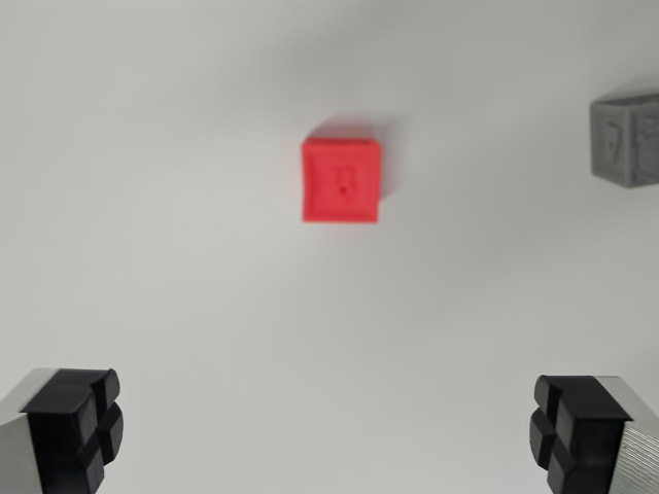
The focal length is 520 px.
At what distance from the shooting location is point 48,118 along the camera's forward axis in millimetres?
399

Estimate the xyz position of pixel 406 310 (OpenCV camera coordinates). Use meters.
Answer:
(0.058, 0.052, 0.440)

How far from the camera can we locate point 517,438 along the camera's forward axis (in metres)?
0.476

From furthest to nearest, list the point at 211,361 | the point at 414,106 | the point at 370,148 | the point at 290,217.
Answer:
the point at 211,361, the point at 290,217, the point at 414,106, the point at 370,148

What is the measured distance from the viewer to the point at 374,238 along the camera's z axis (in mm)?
422

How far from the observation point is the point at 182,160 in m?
0.406

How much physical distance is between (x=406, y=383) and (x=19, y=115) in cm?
37.9

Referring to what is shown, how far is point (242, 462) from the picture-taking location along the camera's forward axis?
489mm

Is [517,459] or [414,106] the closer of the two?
[414,106]

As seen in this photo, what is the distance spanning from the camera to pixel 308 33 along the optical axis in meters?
0.378

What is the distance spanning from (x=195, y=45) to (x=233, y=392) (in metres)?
0.289

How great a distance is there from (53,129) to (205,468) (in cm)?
32.5

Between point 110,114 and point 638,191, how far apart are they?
1.343ft

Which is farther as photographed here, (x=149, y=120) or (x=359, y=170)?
(x=149, y=120)

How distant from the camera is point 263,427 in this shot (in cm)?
47.7

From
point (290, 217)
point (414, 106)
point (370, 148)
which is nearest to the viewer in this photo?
point (370, 148)

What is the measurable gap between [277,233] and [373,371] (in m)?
0.149

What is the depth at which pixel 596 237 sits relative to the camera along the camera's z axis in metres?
0.419

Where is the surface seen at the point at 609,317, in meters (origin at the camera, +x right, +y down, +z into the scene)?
(0.228, 0.058, 0.440)

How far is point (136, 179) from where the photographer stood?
41.1 cm

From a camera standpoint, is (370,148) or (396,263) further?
(396,263)

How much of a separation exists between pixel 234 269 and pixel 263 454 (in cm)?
18.3

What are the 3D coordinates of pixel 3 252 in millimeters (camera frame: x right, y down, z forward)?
(-273, 3, 431)
